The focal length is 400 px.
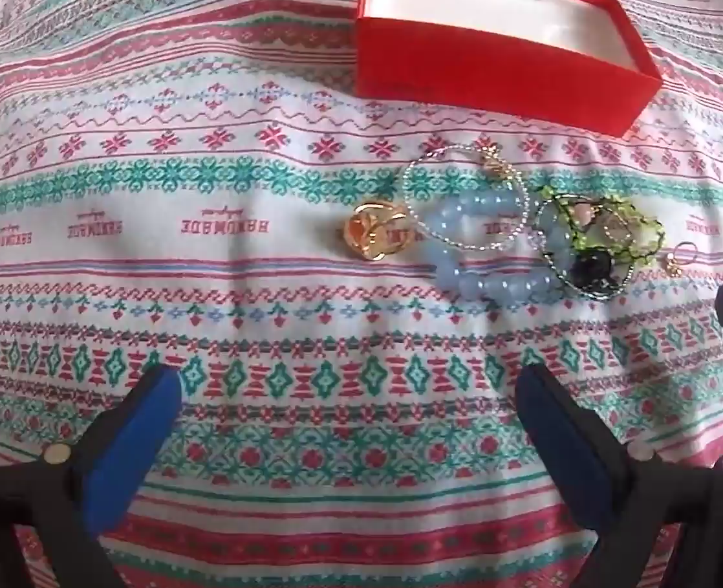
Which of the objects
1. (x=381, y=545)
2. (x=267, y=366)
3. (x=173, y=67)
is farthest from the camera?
(x=173, y=67)

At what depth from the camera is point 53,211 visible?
0.16 meters

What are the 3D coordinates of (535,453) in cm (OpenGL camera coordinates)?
(7.0, -6.6, -14.1)

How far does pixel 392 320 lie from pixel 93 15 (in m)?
0.35

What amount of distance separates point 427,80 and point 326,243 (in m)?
0.11

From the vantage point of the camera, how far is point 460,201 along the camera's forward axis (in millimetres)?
184

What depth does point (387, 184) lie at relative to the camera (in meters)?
0.19

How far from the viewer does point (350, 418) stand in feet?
0.46

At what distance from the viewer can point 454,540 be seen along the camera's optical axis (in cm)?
12.5

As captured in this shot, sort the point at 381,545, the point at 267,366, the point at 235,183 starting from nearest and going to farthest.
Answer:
1. the point at 381,545
2. the point at 267,366
3. the point at 235,183

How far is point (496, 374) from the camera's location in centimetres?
15.8

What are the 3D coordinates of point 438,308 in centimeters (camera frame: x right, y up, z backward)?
(3.3, -0.6, -16.8)

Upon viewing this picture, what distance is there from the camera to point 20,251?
0.531ft

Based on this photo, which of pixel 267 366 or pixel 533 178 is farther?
pixel 533 178

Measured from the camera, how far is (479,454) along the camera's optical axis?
13.9 cm

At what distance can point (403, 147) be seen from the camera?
197 mm

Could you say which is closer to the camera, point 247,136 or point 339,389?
point 339,389

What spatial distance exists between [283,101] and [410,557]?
22.0 centimetres

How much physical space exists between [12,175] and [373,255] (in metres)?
0.22

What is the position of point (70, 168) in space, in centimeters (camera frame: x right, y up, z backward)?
(-15.4, 6.3, -16.2)

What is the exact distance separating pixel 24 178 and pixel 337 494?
0.23 metres

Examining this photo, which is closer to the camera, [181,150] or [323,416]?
[323,416]

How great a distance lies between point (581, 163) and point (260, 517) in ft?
0.78
